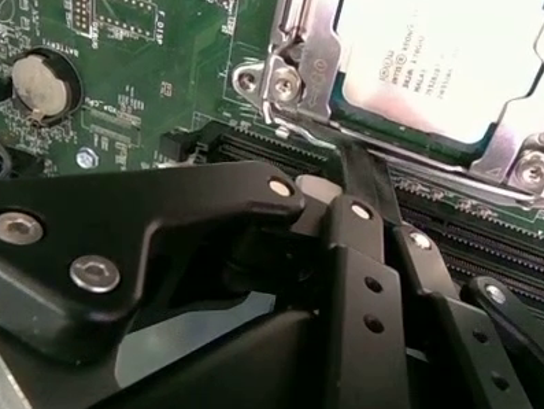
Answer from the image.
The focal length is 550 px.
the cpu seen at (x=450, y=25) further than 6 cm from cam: Yes.
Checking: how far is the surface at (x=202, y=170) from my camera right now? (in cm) The depth is 10.4 cm.
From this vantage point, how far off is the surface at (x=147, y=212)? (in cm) 8.8 cm.
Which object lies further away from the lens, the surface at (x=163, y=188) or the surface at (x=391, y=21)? The surface at (x=391, y=21) is farther.
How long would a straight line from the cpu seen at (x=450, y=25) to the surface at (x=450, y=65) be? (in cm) About 0.9 cm, straight-line.
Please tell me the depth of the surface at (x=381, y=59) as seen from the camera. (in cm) It's about 13.3 cm away.
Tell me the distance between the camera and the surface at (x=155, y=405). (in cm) Somewhere near 6.4 cm.
